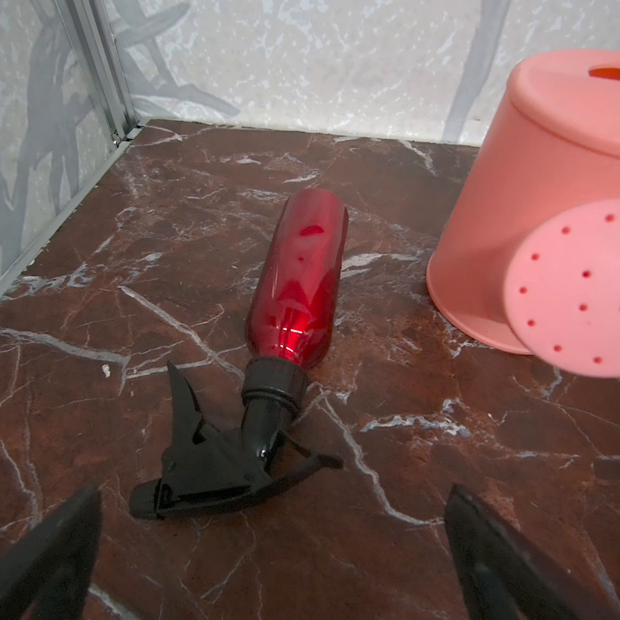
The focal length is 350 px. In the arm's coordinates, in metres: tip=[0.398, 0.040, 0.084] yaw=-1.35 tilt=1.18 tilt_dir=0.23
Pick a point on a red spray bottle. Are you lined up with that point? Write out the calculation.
Red spray bottle: pixel (296, 274)
Spot straight below the gripper: (274, 556)
Gap right in the picture ≈ 0.015 m
Gap up in the picture ≈ 0.113 m
Picture right, in the arm's axes = (cos(yaw), sin(yaw)) = (cos(-1.35), sin(-1.35)) = (0.219, -0.976)
Picture up, in the arm's axes = (-sin(yaw), cos(yaw)) = (0.976, 0.219)
Move = gap right * picture right + gap up * picture up = 0.015 * (0.219, -0.976) + 0.113 * (0.976, 0.219) = (0.114, 0.010) m
Goal = tip + move = (0.398, 0.040) + (0.114, 0.010) = (0.512, 0.050) m
Distance to move = sqrt(0.114^2 + 0.010^2) = 0.114 m
Lined up (within 0.02 m)? 0.114 >= 0.02, so no
